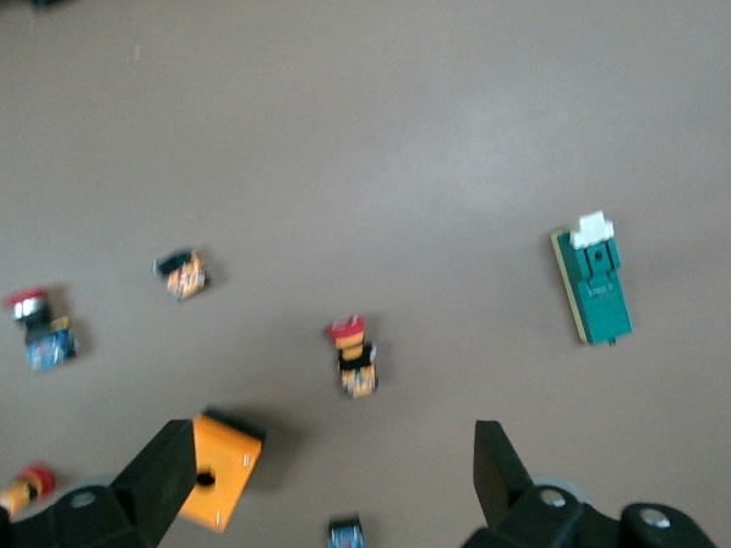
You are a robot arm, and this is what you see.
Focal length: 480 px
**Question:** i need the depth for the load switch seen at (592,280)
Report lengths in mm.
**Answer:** 468mm.

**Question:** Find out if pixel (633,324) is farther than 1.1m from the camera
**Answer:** No.

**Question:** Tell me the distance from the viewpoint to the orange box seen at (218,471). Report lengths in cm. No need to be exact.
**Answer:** 45cm.

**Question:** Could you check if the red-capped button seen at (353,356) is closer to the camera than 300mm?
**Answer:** No.

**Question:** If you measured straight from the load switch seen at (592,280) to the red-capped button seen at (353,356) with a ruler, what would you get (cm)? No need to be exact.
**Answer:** 25cm.

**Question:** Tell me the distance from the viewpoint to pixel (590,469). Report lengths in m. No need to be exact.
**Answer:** 0.52m.

